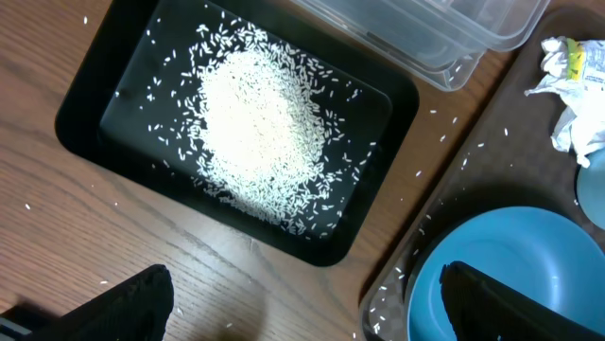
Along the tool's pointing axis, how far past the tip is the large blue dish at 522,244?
18.0 centimetres.
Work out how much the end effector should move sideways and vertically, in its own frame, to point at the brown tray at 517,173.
Right by 22.4 centimetres and down by 7.1 centimetres.
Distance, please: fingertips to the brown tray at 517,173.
31.9 centimetres.
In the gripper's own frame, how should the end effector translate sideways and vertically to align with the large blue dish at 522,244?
Right by 22.6 centimetres and down by 13.5 centimetres.
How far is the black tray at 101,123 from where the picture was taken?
28.7 centimetres.
